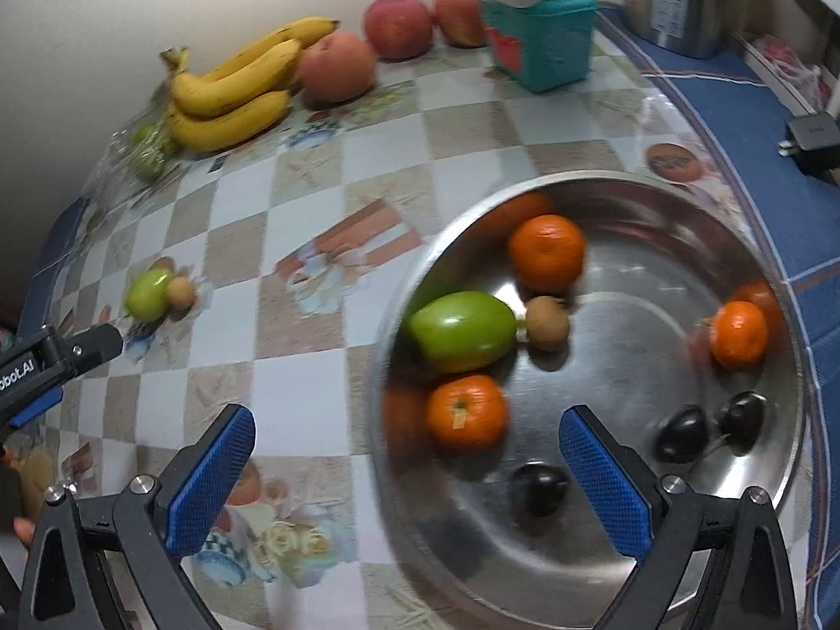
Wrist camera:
In this wrist-camera shot, is the steel bowl at 665,259 to the right or the left of the green fruit at 463,331?
right

How should the green fruit at 463,331 be displaced, using the camera's left/right, up/down and forward/back directions, so that it sits where the teal box at 541,45 is? Roughly is fine.
right: 8 centimetres, then up: 21 centimetres, then forward: 5 centimetres

What vertical direction in the picture is the teal box at 541,45 from the steel bowl at 665,259, up or down?
up

Is the green fruit at 463,331 narrow enough relative to a 3 centimetres gripper opening?
no

